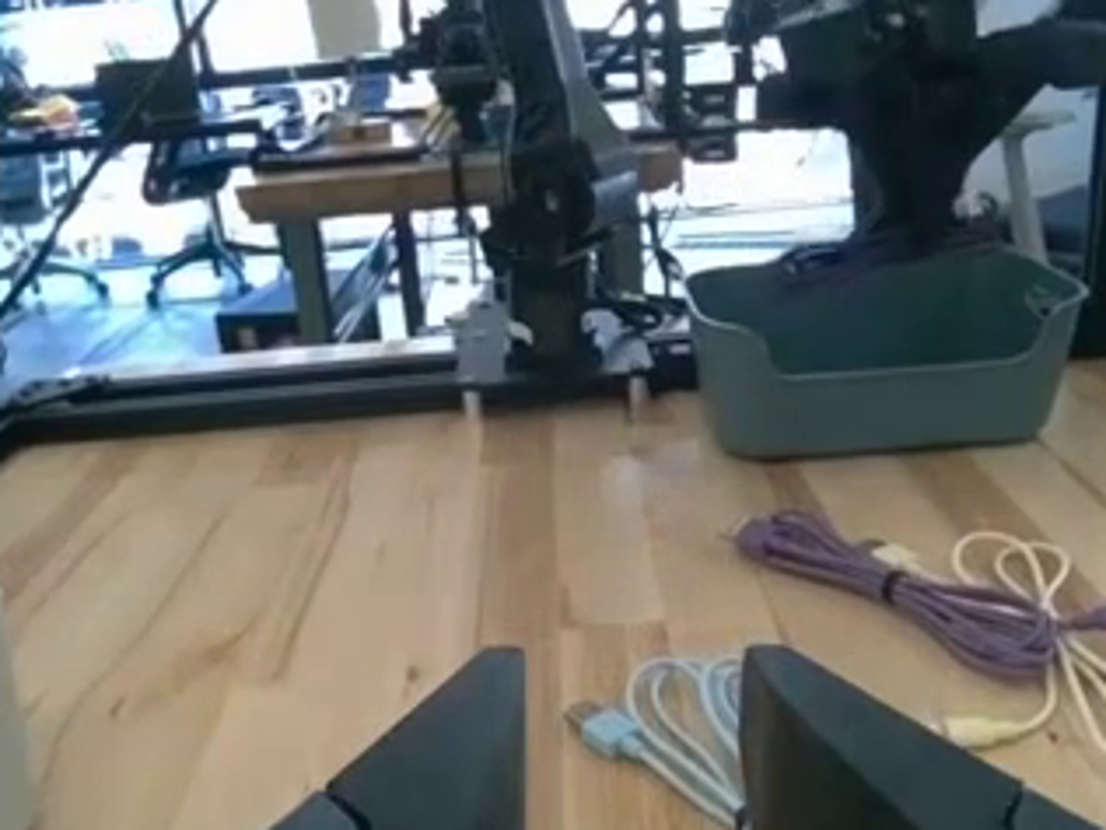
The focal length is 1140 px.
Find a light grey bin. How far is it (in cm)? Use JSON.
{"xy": [929, 386], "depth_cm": 59.8}
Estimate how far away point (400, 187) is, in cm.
195.4
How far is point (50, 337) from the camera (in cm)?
421.5
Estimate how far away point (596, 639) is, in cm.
46.5
